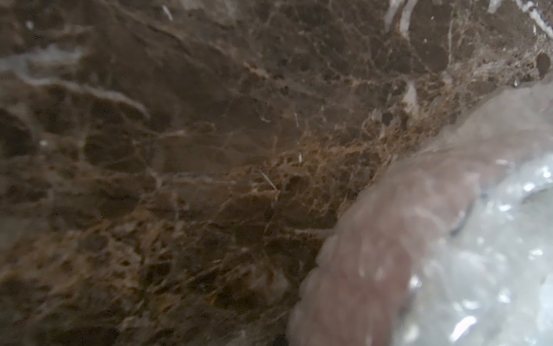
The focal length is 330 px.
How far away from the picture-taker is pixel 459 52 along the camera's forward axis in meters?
0.142

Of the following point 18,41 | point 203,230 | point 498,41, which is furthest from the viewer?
point 498,41

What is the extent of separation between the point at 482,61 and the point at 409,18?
0.053m

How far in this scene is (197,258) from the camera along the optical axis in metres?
0.106

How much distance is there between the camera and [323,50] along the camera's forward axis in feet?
0.375

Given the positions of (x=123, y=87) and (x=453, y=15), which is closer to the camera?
(x=123, y=87)

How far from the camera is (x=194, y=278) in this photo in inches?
4.17

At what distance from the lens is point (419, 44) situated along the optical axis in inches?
5.18

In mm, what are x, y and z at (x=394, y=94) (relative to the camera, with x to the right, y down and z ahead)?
(49, -30, 129)

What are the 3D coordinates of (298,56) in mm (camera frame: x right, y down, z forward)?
(8, -37, 111)

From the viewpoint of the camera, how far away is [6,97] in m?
0.085

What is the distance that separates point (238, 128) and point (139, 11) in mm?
38

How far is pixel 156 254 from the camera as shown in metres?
0.101

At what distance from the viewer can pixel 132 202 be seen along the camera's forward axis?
9.7 centimetres

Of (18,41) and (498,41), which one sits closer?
(18,41)

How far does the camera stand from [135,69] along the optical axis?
3.69 inches

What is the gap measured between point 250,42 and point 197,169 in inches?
1.57

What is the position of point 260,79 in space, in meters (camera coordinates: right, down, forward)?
(-0.004, -0.028, 0.107)

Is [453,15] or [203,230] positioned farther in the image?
[453,15]

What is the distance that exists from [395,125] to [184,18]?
0.279 feet

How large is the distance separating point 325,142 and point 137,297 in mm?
73

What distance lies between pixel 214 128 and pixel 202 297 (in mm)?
49

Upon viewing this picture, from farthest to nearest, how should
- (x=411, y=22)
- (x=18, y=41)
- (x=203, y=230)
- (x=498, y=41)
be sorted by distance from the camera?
(x=498, y=41)
(x=411, y=22)
(x=203, y=230)
(x=18, y=41)
